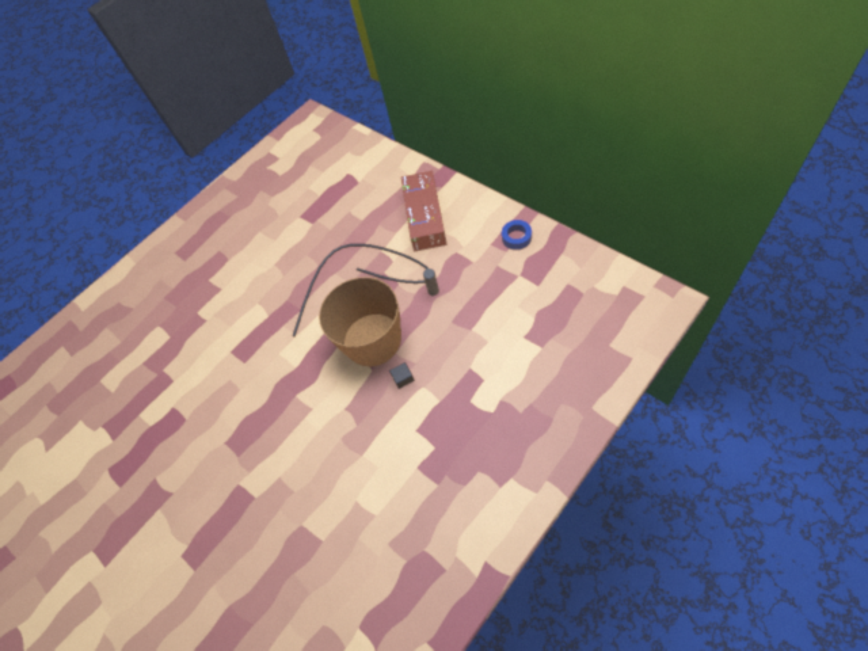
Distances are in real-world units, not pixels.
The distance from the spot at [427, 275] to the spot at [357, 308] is 13 centimetres.
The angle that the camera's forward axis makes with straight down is 31 deg.
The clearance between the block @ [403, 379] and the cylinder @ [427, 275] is 14 centimetres.
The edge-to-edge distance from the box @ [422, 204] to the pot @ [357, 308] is 13 centimetres.
